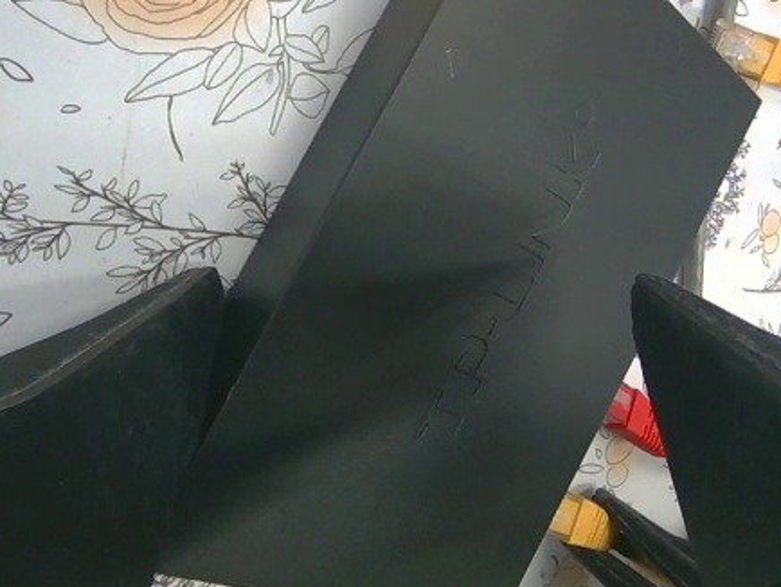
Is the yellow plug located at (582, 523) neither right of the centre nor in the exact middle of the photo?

No.

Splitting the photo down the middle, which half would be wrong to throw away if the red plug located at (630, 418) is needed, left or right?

Right.

